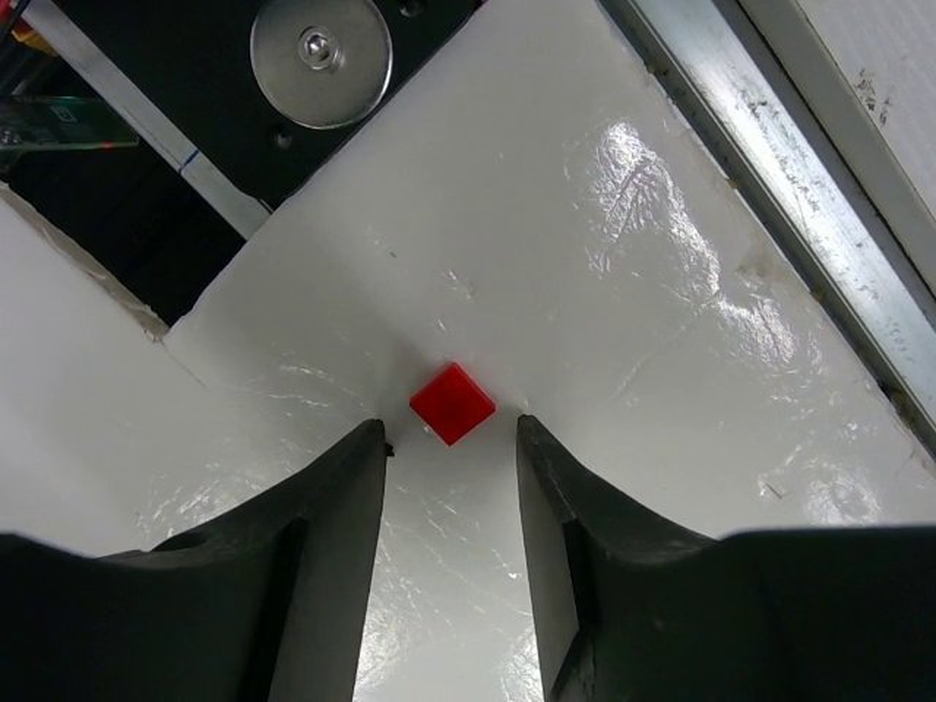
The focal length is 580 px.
Need depth of the tiny red lego chip from the camera.
Options: 9.0 inches | 5.9 inches

5.9 inches

Measured only along the gripper's pointing direction, how far away from the fingertips is the round metal disc?
Options: 0.8 inches | 0.4 inches | 1.7 inches

1.7 inches

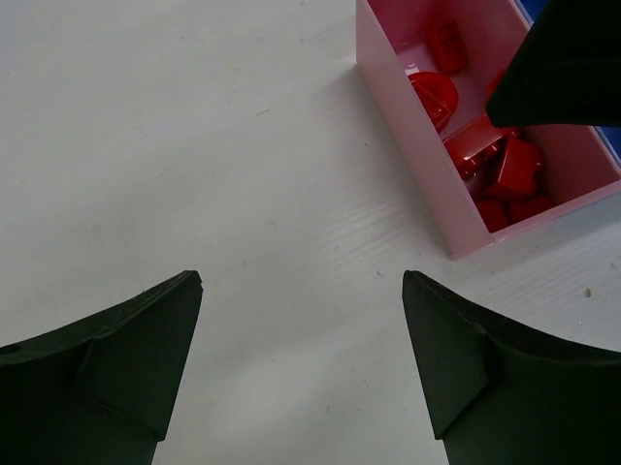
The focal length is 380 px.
Need depth of the pink bin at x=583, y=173 from the camera.
Options: 16.2 inches | 8.0 inches | 33.0 inches

8.0 inches

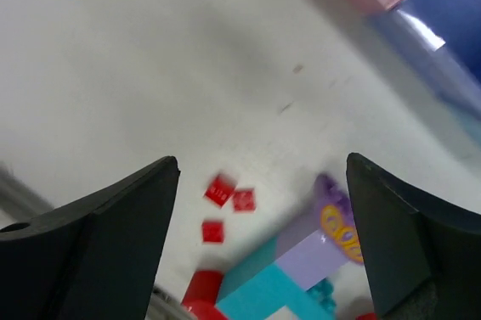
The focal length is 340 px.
Need depth of the small red lego at x=244, y=197 from the camera.
Options: 6.1 inches | 9.6 inches

9.6 inches

